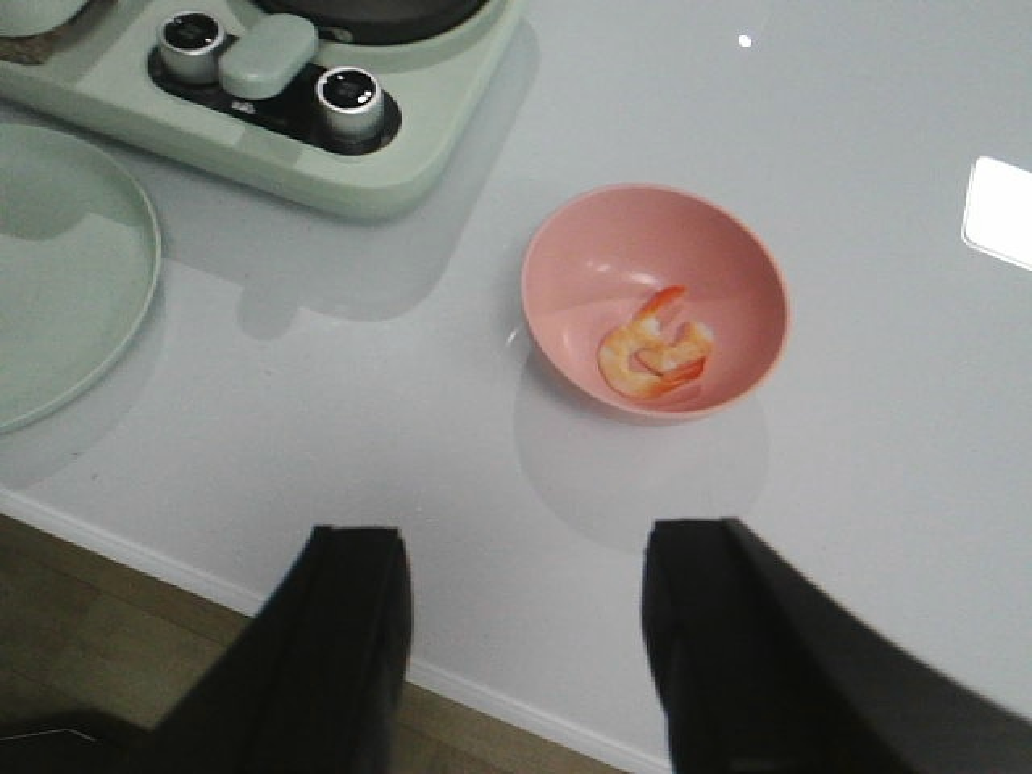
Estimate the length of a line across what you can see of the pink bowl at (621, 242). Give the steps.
Real size ≈ 13.0 cm
Opposite edges: (544, 222), (761, 378)
Apparent size = √((761 − 544)² + (378 − 222)²) = 267 px
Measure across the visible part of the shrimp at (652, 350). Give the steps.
Real size ≈ 5.9 cm
Opposite edges: (606, 381), (695, 323)
Apparent size = √((695 − 606)² + (381 − 323)²) = 106 px
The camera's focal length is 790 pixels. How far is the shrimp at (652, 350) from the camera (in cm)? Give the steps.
Depth = focal length × real size / apparent size = 790 × 5.9 / 106 = 44.0 cm
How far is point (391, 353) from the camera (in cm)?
42.0
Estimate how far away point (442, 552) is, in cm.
37.7
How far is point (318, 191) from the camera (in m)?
0.403
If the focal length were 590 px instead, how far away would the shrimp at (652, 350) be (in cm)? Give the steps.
Depth = focal length × real size / apparent size = 590 × 5.9 / 106 = 32.8 cm
